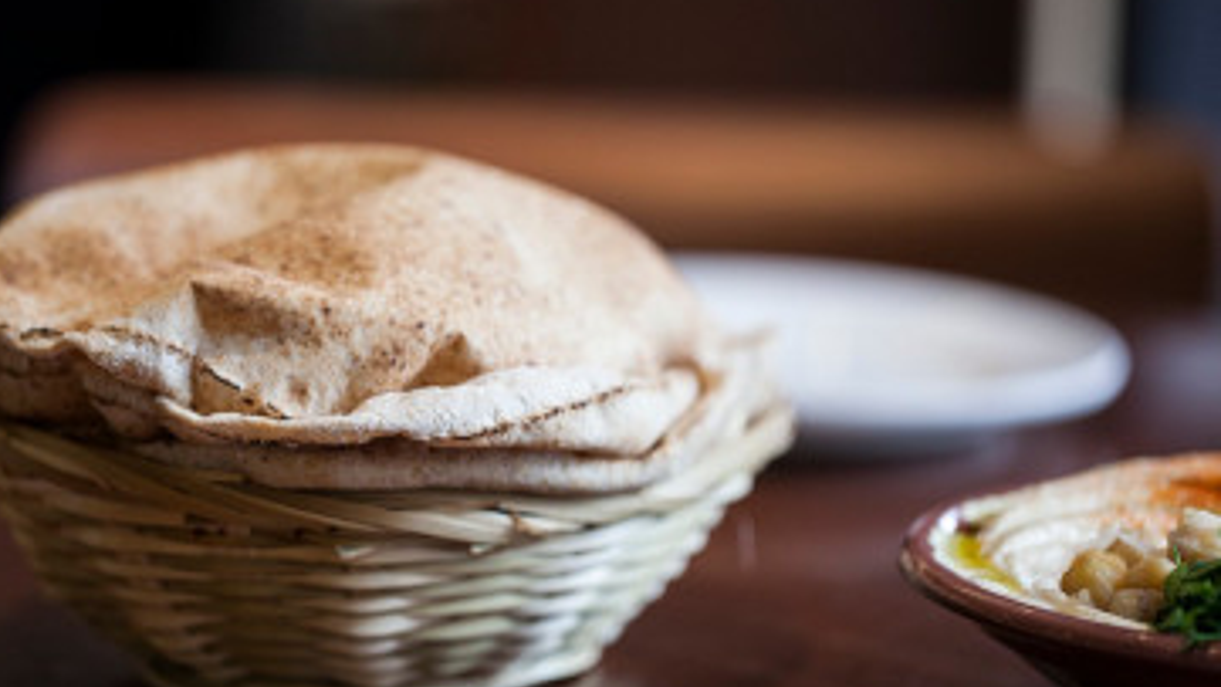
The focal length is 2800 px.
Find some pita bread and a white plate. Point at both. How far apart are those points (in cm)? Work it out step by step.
Pita bread: at (336, 316), depth: about 64.0 cm
White plate: at (911, 350), depth: about 112.2 cm
Gap across the image: about 21.2 cm
Depth gap = 112.2 - 64.0 = 48.2 cm
Total distance = sqrt(gap across the image^2 + depth gap^2) = sqrt(21.2^2 + 48.2^2) = 52.7 cm
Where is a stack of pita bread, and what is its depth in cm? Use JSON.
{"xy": [343, 417], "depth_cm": 61.6}
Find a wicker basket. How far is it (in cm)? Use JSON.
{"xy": [346, 573], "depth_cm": 64.4}
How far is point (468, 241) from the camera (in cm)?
67.4
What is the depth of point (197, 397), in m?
0.634
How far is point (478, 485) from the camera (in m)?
0.631
